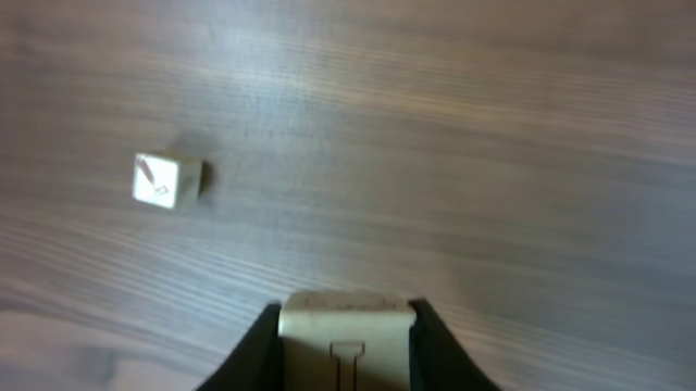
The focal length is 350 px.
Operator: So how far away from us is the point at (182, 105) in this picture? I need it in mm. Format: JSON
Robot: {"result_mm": 244}
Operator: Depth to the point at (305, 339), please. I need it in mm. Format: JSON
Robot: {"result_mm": 75}
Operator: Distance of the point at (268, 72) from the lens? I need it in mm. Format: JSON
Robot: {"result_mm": 230}
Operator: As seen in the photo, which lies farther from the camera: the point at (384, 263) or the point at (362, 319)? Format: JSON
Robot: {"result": "point at (384, 263)"}
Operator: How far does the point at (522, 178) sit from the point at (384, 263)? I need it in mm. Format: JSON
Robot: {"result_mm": 105}
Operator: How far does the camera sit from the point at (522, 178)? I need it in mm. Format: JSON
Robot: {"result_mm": 220}
